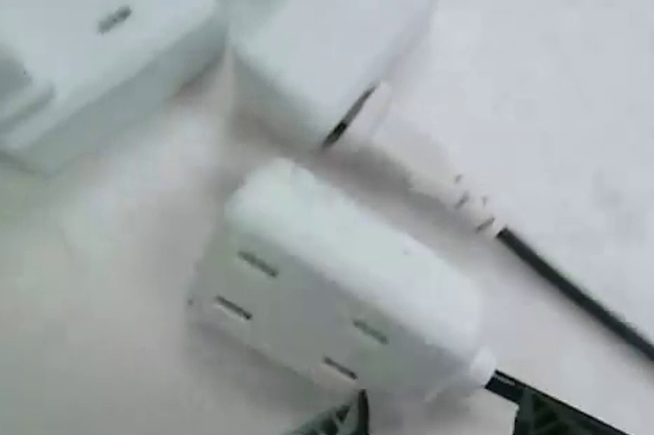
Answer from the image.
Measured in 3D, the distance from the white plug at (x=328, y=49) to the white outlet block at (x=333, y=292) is 4.0 centimetres.
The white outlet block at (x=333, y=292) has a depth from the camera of 10.5 centimetres.
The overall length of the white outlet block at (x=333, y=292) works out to 5.5 centimetres.
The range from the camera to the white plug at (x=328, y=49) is 10.3 centimetres.
